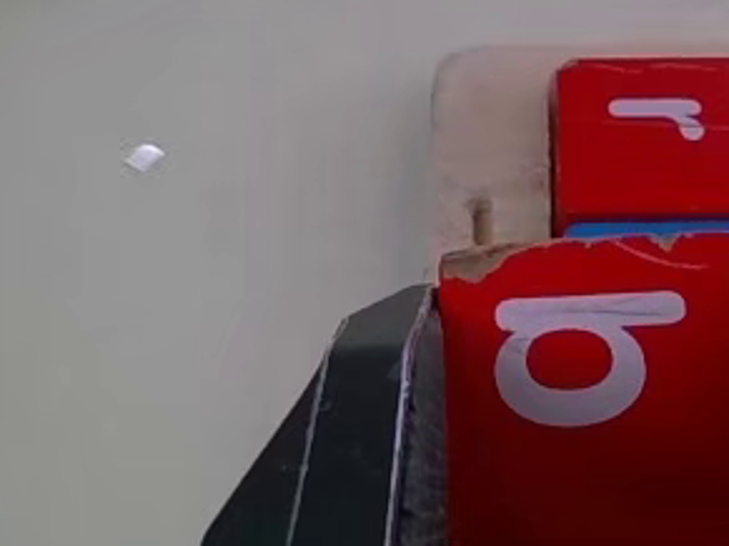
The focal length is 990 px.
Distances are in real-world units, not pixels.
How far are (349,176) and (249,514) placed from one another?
0.096 meters

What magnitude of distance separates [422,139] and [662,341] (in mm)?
76

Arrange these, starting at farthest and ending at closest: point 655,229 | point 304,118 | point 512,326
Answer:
point 304,118 → point 655,229 → point 512,326

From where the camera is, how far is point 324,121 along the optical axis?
0.164m

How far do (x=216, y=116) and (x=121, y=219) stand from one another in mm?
24

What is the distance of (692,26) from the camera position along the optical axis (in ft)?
0.533

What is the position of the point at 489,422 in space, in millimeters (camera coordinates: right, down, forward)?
(12, 14, 91)

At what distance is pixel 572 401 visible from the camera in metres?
0.090

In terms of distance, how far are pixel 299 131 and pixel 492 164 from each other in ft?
0.112

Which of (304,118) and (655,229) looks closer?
(655,229)

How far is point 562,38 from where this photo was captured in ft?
0.543

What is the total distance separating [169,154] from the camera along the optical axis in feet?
0.546

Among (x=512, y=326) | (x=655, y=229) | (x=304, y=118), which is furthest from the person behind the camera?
(x=304, y=118)

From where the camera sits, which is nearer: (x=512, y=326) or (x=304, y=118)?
(x=512, y=326)

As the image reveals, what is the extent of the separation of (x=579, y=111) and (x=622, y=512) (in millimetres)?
75

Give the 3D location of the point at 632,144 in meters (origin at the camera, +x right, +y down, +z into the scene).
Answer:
(0.039, -0.019, 0.139)

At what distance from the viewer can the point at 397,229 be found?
0.150 m

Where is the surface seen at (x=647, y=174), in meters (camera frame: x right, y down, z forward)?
(0.040, -0.014, 0.135)

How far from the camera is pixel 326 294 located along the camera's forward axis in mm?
146

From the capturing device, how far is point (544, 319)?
0.309ft

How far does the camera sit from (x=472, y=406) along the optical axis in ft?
0.302

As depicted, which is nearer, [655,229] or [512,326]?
[512,326]
